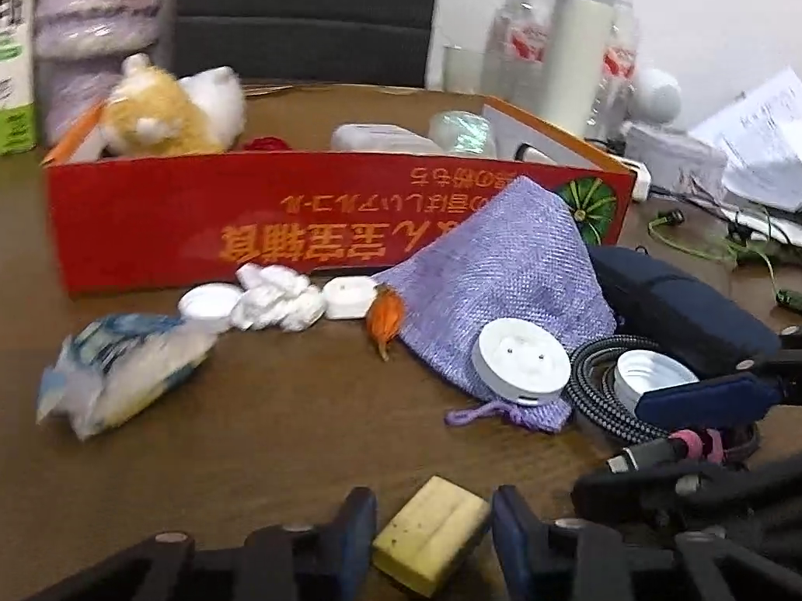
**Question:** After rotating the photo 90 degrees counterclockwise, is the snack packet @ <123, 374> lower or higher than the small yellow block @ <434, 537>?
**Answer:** lower

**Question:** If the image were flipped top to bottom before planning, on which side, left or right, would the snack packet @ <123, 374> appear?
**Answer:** left

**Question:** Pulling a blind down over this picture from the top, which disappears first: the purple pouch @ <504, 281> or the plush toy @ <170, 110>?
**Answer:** the plush toy

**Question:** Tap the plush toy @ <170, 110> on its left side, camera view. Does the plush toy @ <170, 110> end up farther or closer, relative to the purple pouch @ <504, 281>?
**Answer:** closer

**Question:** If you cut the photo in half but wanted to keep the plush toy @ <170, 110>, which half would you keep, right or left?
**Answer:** left

